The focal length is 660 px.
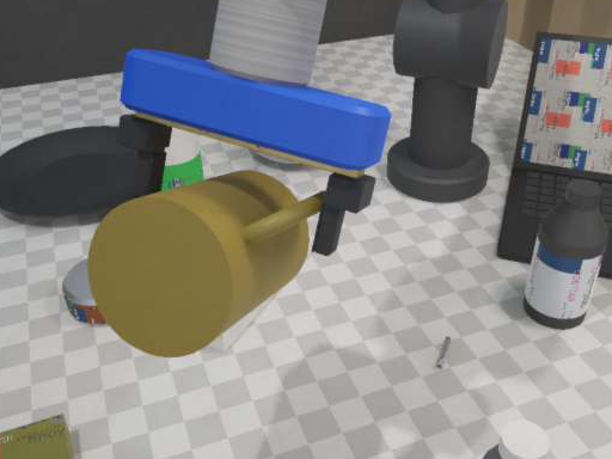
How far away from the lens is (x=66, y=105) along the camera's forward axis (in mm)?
1131

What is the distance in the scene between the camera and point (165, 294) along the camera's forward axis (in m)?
0.338

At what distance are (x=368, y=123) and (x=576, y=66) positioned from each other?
2.221 ft

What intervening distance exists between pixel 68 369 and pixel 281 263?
0.354 meters

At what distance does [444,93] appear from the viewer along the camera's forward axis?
2.641 feet

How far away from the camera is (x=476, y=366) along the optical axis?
0.634m

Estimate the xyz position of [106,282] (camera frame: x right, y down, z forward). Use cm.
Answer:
(-10.3, 2.8, 34.9)

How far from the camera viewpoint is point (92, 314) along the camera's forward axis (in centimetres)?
67.9

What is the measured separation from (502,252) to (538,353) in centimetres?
14.8

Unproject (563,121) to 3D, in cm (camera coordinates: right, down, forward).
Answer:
(35.2, -14.8, 89.2)

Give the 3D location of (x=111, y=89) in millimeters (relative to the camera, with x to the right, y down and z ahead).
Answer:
(-346, -250, 1186)

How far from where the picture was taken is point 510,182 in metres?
0.882

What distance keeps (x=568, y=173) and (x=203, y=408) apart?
0.587 meters

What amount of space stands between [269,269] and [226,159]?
0.624 metres

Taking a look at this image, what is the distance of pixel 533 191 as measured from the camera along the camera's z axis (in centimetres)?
86.0

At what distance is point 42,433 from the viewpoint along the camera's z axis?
1.799 feet

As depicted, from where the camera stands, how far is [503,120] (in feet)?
3.480
